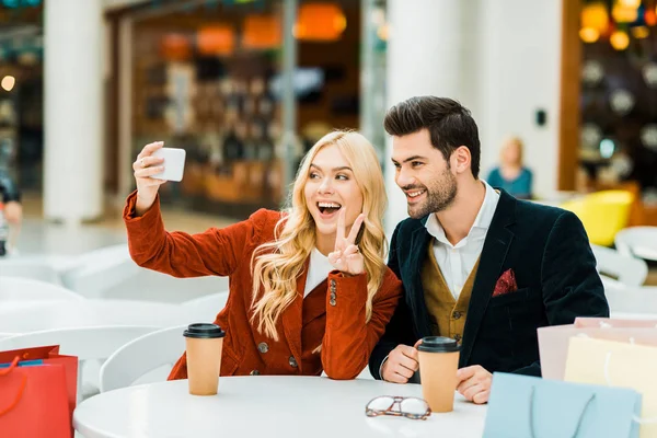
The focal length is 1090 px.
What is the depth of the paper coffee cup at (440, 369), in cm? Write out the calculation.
Edge pixels: (438, 336), (438, 412)
Actual size ~ 15.0 cm
Size in the image = 412 - 336 = 76 px
Distance from the camera = focal length * actual size / size in the image = 1090 * 15.0 / 76 = 215.1 cm
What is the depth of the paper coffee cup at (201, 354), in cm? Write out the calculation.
Edge pixels: (203, 323), (203, 395)
Actual size ~ 15.0 cm
Size in the image = 395 - 323 = 72 px
Distance from the camera = focal length * actual size / size in the image = 1090 * 15.0 / 72 = 227.1 cm
